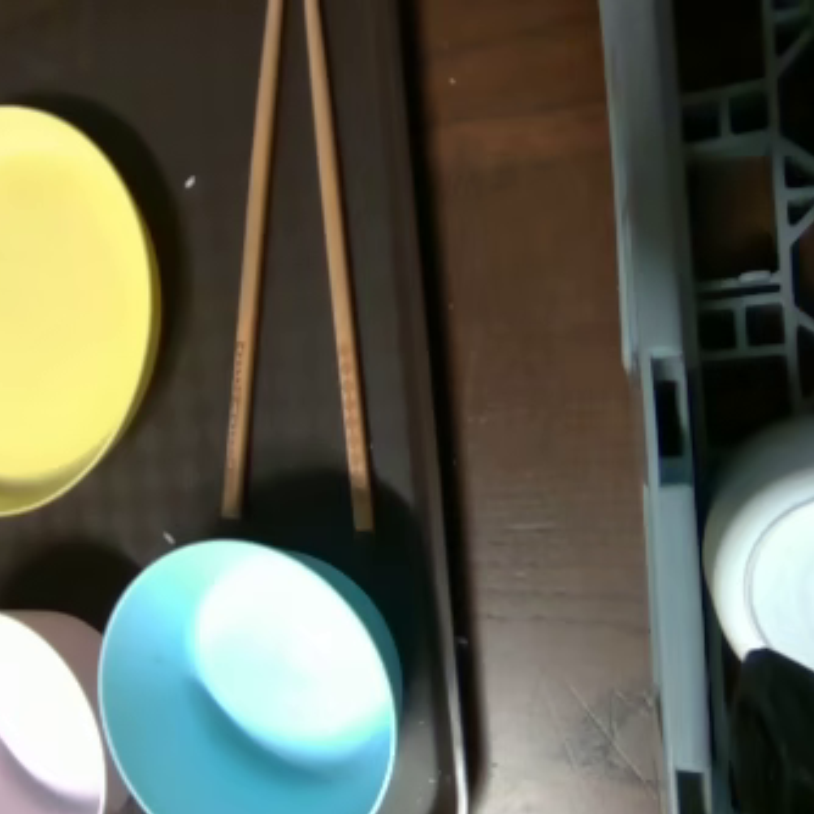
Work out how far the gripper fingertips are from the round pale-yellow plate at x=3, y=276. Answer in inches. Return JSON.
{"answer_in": 13.3}
